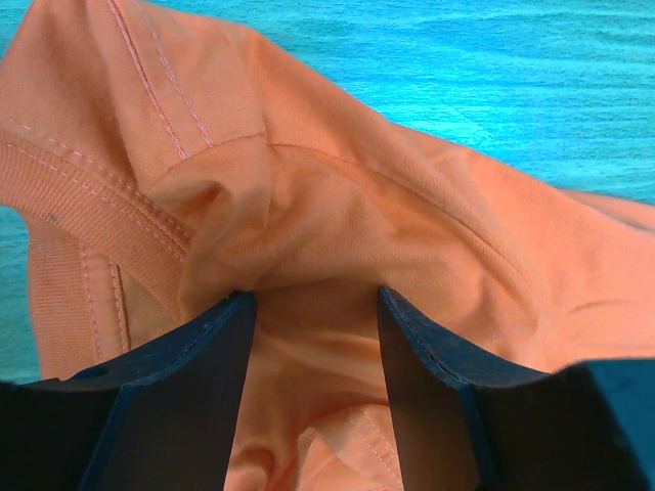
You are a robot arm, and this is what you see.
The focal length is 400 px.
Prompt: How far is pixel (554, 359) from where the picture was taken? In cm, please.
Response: Depth: 18.4 centimetres.

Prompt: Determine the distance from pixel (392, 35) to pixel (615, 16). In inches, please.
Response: My estimate is 3.6 inches.

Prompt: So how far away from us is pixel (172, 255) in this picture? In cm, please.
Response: Around 13.1 centimetres.

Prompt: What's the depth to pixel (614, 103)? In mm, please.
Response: Its depth is about 165 millimetres.

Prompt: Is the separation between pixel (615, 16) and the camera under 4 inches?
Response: No.

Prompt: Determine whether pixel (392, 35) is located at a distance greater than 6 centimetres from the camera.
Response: Yes.

